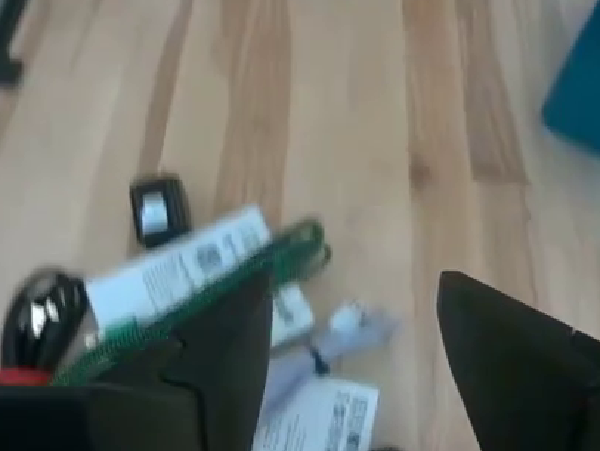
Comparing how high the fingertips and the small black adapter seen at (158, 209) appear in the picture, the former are lower.
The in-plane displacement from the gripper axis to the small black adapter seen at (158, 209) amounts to 10.4 centimeters left and 4.8 centimeters down.
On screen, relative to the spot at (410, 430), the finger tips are higher.
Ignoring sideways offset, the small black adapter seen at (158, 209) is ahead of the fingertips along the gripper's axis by 17.4 centimeters.
